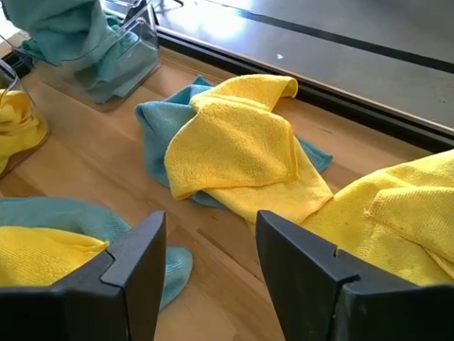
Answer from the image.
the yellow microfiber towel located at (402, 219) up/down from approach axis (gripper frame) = down 8.5 centimeters
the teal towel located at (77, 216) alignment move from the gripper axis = left 13.7 centimeters, down 11.7 centimeters
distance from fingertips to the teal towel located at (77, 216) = 27.9 centimeters
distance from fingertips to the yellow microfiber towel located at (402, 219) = 25.5 centimeters
